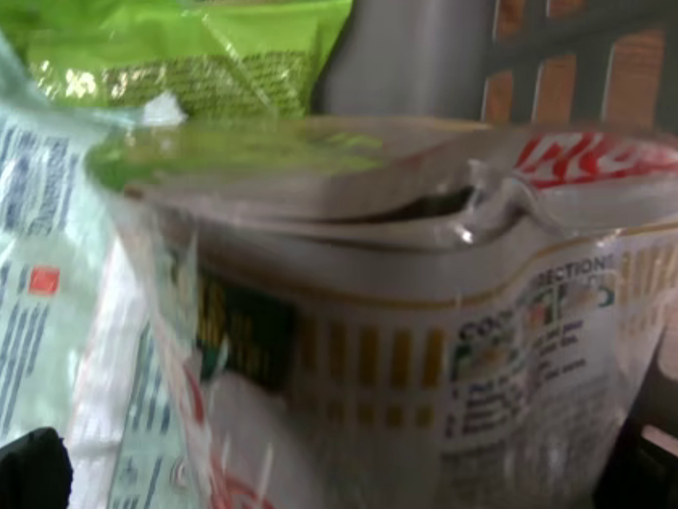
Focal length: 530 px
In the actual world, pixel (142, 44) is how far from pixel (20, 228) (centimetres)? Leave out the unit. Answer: 6.2
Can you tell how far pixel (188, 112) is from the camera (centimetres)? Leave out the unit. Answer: 15.7
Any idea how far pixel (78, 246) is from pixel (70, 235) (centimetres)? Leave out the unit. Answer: 0.4
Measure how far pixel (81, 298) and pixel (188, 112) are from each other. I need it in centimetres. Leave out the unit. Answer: 6.2
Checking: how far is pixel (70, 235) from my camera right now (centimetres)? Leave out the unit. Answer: 13.9
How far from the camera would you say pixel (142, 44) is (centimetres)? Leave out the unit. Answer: 15.1
